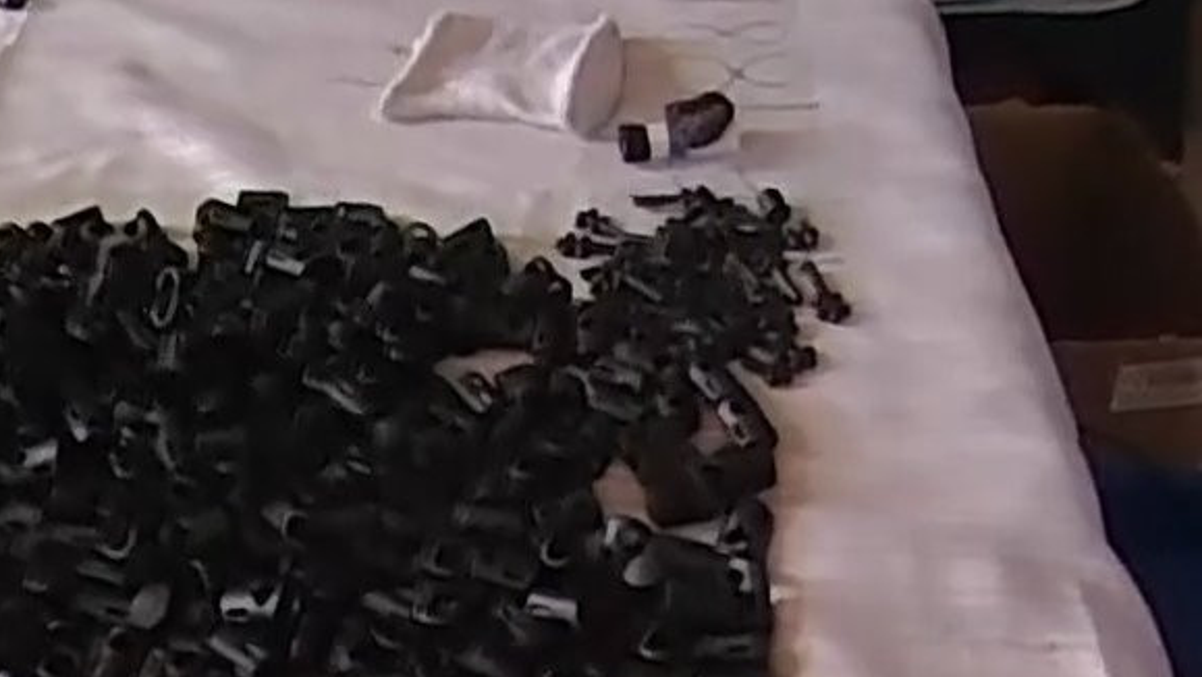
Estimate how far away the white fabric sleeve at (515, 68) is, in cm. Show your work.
Opposite edges: (393, 76), (622, 95)
True size ~ 9.3 cm
Apparent size = sqrt((622 - 393)**2 + (95 - 76)**2) = 230 px
Focal length ~ 1380 px
Depth = focal length * true size / apparent size = 1380 * 9.3 / 230 = 55.8 cm
